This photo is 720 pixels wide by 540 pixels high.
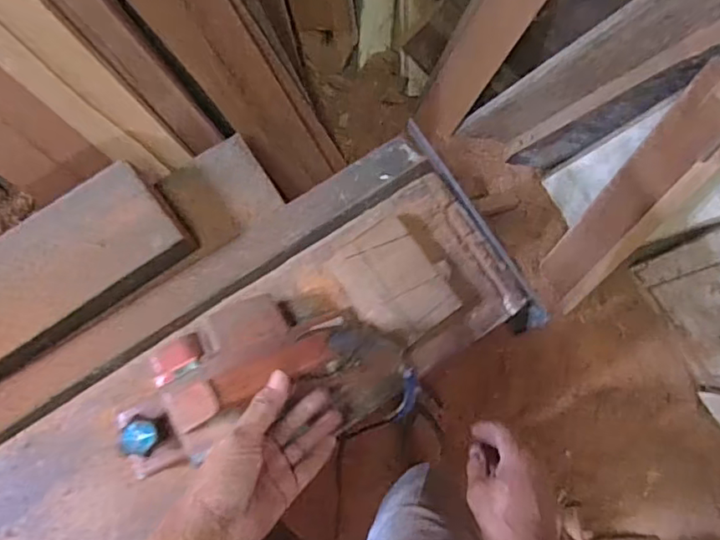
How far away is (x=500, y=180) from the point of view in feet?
4.444

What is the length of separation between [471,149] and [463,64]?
0.686 ft

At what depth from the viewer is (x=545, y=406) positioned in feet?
4.606

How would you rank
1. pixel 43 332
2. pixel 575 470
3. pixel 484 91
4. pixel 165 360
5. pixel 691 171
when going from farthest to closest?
pixel 575 470 → pixel 484 91 → pixel 691 171 → pixel 43 332 → pixel 165 360

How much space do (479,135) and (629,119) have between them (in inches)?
12.84

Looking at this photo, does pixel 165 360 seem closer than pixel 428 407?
Yes

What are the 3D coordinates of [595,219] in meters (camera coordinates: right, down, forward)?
(0.507, -0.109, 1.187)

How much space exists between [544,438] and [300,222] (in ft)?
2.975

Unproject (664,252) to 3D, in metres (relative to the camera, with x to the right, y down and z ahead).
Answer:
(0.692, -0.041, 1.245)

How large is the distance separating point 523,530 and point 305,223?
0.538 metres

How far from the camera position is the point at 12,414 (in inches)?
32.77

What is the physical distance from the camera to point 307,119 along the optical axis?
1094 millimetres

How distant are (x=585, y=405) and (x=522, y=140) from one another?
2.275ft

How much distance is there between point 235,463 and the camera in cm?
45.0

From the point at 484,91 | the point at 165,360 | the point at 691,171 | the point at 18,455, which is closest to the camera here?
the point at 165,360

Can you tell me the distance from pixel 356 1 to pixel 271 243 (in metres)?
0.660

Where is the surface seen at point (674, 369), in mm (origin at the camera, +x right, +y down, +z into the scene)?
(813, 258, 1407)

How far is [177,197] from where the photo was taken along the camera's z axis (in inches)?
36.61

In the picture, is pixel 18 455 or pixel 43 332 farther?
pixel 43 332

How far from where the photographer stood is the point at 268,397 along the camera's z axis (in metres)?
0.476

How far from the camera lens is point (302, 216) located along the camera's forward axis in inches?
35.06

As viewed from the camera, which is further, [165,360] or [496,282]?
[496,282]

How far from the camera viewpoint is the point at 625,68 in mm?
1013
